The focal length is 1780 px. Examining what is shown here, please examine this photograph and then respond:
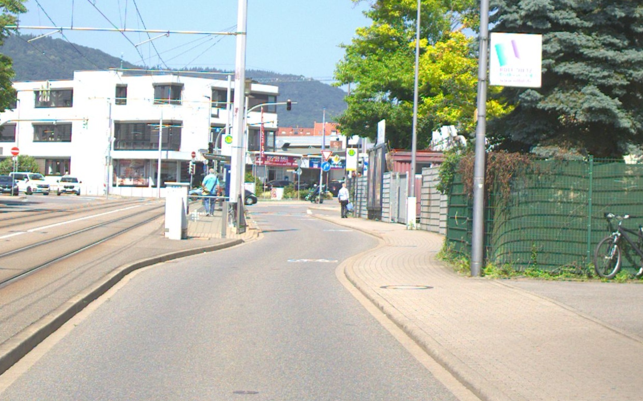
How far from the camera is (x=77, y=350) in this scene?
15.9 m

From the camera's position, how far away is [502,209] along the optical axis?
27.9m

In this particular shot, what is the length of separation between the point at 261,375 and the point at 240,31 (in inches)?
1540

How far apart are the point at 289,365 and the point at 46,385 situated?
246cm

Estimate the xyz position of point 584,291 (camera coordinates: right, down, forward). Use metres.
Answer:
(3.58, 1.24, 24.44)

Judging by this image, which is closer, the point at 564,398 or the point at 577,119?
the point at 564,398

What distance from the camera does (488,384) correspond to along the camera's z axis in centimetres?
1326

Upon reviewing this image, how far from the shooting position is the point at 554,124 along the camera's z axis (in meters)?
35.4

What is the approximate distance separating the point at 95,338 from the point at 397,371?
378 cm

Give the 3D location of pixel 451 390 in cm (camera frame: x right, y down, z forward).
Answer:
(97, 141, 1331)

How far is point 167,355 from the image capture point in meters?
15.7

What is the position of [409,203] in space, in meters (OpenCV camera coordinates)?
(3.58, 0.14, 72.51)

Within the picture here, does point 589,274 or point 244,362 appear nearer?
point 244,362

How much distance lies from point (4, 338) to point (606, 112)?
68.0 ft

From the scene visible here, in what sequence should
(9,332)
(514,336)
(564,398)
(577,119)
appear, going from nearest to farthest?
(564,398), (9,332), (514,336), (577,119)

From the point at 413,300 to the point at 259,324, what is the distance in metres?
3.85

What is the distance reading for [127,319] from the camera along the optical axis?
19.5m

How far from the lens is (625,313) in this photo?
20.1m

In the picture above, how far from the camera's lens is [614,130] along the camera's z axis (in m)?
35.3

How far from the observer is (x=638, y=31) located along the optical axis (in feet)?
116

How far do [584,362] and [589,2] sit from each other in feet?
67.1

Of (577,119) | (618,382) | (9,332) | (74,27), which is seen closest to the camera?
(618,382)
